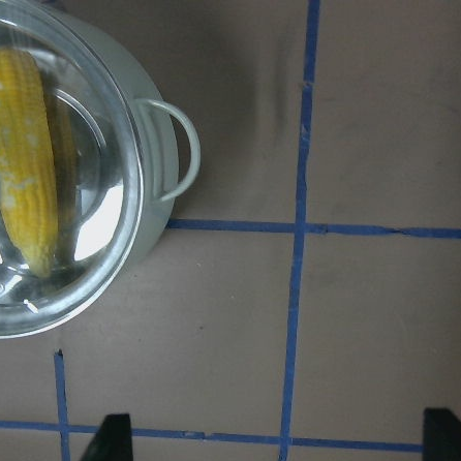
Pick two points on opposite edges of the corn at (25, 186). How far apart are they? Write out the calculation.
Physical size ≈ 17.7 cm
Opposite edges: (0, 49), (42, 277)
Size in pixels = √((42 - 0)² + (277 - 49)²) = 232 px
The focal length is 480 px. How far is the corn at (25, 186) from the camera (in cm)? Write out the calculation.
Depth = focal length × physical size / size in pixels = 480 × 17.7 / 232 = 36.6 cm
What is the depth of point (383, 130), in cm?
43.2
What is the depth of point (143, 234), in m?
0.353
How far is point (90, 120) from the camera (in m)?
0.400
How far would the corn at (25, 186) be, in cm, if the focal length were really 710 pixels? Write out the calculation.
Depth = focal length × physical size / size in pixels = 710 × 17.7 / 232 = 54.2 cm
